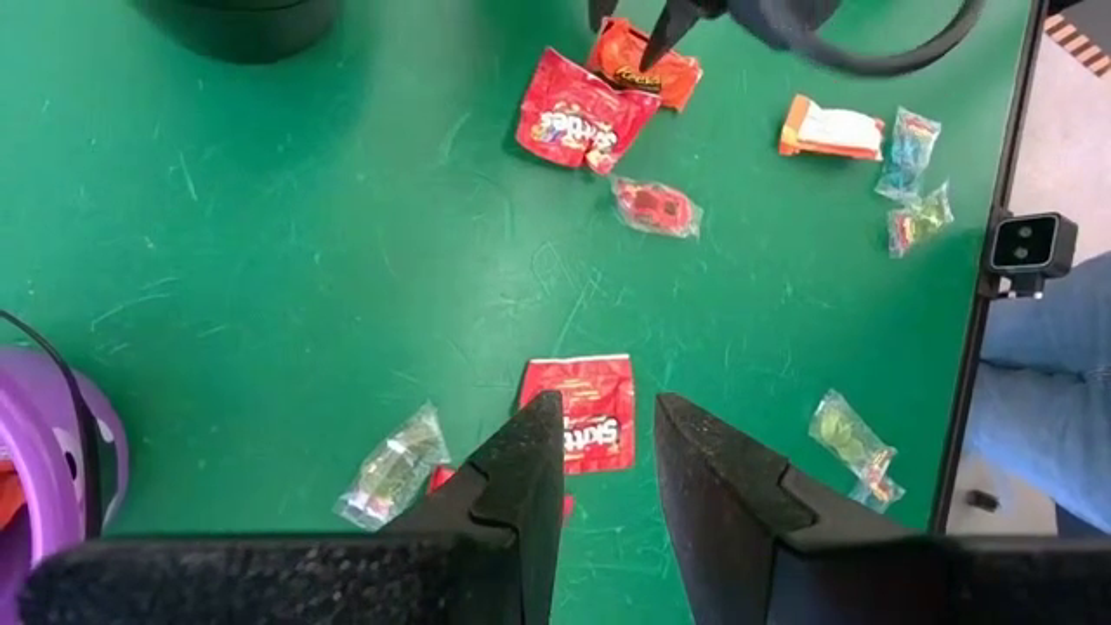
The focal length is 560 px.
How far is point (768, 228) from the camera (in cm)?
40.4
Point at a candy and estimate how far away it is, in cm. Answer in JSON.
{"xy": [580, 124], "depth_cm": 34.3}
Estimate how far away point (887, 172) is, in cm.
43.6
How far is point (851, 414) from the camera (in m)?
0.420
